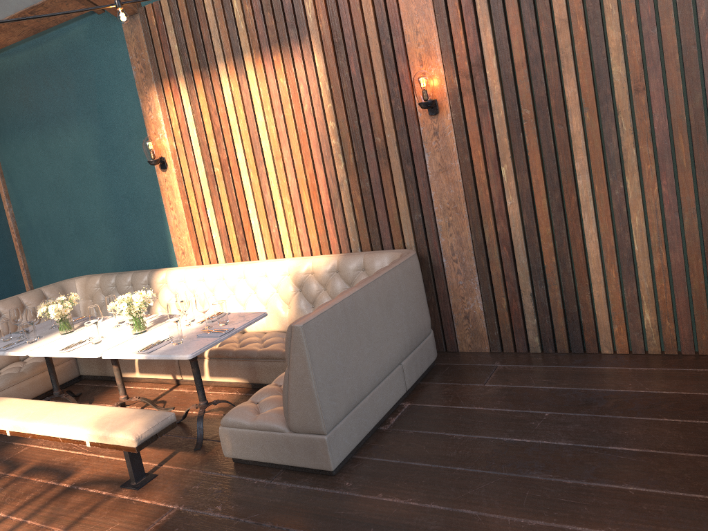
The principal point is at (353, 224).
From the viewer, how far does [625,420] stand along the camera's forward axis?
10.7 ft

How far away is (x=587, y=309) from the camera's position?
4.12 m

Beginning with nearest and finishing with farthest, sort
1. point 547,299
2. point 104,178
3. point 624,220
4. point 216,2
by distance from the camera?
point 624,220 < point 547,299 < point 216,2 < point 104,178

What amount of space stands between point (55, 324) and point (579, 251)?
4.20 meters

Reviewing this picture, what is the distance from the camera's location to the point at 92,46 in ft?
19.6

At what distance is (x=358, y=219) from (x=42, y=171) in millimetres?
3988

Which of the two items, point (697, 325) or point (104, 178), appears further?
point (104, 178)

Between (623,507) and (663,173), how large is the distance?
2.03m

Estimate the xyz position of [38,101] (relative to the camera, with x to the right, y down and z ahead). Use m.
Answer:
(-3.37, -1.30, 6.52)

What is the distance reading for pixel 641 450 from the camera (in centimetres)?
296

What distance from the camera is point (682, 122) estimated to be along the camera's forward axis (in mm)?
3622

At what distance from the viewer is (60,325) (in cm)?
472

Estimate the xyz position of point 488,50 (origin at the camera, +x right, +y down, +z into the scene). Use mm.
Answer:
(897, -1161, 4080)

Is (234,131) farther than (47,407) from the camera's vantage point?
Yes

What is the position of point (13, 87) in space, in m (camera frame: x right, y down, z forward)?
(-3.72, -1.49, 6.68)

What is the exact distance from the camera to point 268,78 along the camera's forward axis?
4970 mm

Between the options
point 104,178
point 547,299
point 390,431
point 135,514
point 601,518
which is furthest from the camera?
point 104,178

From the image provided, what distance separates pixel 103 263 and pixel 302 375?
4186mm

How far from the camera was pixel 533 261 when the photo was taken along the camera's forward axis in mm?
4232

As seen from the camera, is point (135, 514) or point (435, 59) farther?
point (435, 59)

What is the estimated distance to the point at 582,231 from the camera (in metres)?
4.07

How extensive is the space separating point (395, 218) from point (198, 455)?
2146 mm

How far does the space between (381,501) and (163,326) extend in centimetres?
217
